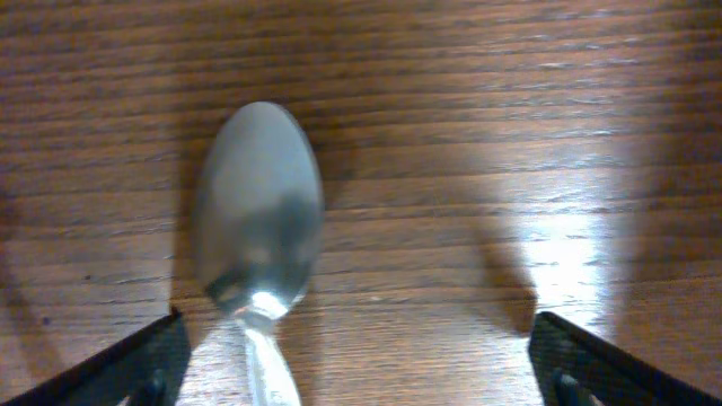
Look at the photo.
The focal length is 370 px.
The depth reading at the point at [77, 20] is 7 cm.
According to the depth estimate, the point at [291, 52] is 7 cm from the camera.
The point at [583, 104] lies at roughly 8 cm from the camera.
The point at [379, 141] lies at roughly 8 cm from the camera.
